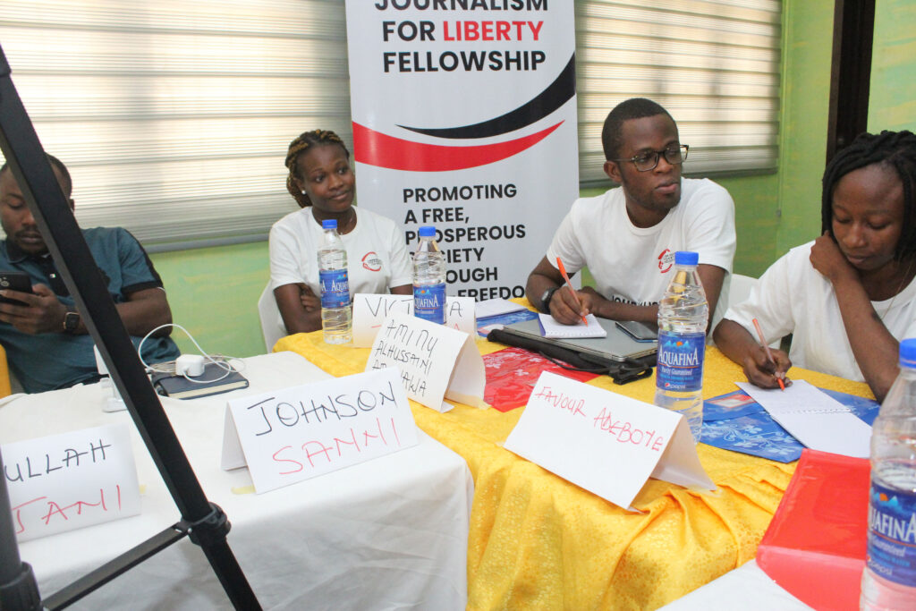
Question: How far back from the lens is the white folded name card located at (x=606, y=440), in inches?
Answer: 38

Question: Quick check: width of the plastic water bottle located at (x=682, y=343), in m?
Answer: 0.06

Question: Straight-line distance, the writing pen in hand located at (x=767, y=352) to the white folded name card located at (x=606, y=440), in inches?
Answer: 16

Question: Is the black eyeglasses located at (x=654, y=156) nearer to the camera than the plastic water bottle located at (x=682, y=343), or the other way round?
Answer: plastic water bottle

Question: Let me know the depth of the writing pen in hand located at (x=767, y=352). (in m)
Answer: 1.23

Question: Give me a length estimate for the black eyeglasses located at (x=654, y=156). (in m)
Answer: 0.16

